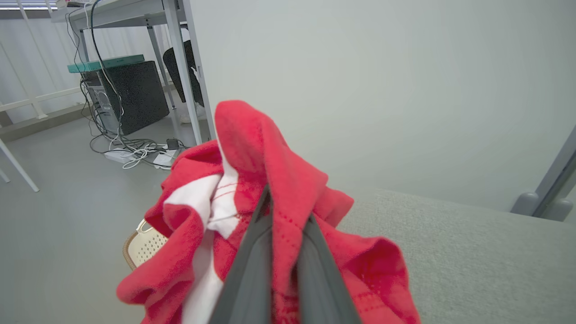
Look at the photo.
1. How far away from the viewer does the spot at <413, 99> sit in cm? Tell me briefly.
The depth is 54.5 centimeters.
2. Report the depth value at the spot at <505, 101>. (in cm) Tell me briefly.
The spot at <505, 101> sits about 47.1 centimeters away.
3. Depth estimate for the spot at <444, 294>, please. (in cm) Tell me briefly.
Maybe 19.4 centimeters.
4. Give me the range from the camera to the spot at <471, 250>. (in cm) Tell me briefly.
I'd estimate 23.3 centimeters.
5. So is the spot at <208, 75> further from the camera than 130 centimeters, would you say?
No
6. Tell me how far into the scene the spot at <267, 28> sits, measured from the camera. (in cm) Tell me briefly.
The camera is 59.3 centimeters from the spot at <267, 28>.
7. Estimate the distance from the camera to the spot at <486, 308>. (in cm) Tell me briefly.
Maybe 18.1 centimeters.
